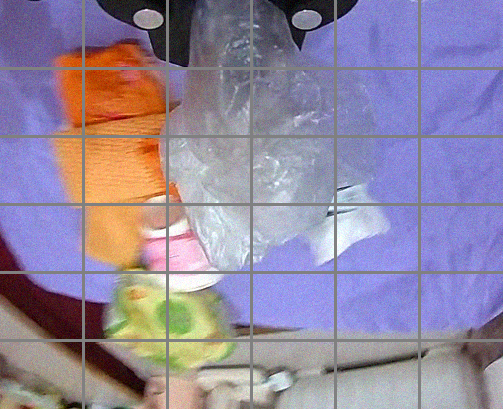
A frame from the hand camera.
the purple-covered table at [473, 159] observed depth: 290 millimeters
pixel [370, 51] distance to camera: 242 millimeters
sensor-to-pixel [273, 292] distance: 445 millimeters
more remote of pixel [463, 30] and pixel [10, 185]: Pixel [10, 185]
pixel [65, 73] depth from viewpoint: 251 millimeters
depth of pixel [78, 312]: 781 millimeters
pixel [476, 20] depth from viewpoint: 212 millimeters
